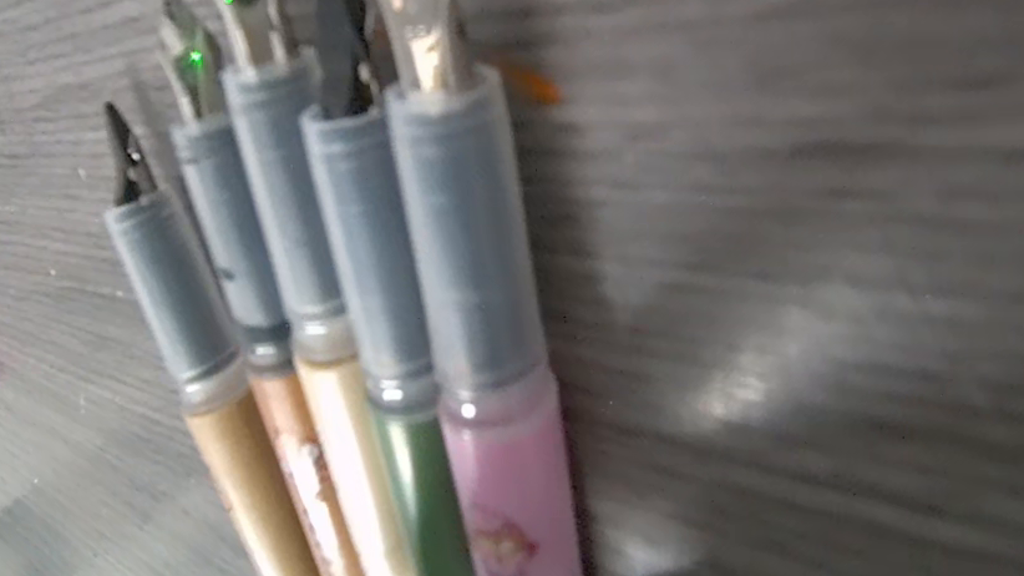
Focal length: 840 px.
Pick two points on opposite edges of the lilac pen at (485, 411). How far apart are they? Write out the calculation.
Actual size ≈ 1.1 cm
Opposite edges: (442, 419), (558, 398)
Size in the image = √((558 - 442)² + (419 - 398)²) = 118 px
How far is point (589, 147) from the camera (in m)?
0.071
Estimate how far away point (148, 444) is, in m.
0.183
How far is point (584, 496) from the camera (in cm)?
9.0
